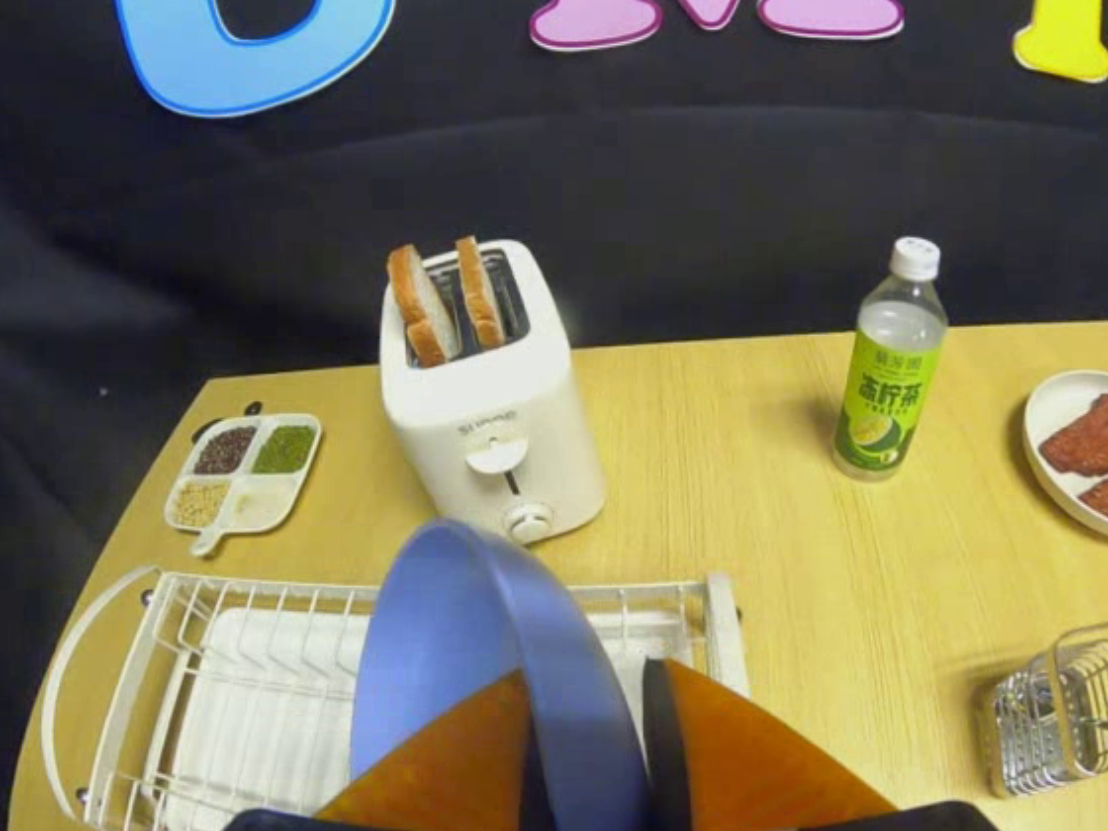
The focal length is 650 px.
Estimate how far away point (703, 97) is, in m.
0.522
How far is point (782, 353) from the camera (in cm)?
63.1
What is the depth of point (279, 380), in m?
0.675
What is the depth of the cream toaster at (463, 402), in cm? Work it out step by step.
Physical size ≈ 11.5 cm
Edges: (389, 422), (571, 375)
Size in the image = sqrt((571 - 389)^2 + (422 - 375)^2) = 188 px
Distance = focal length * physical size / size in the image = 650 * 11.5 / 188 = 39.8 cm
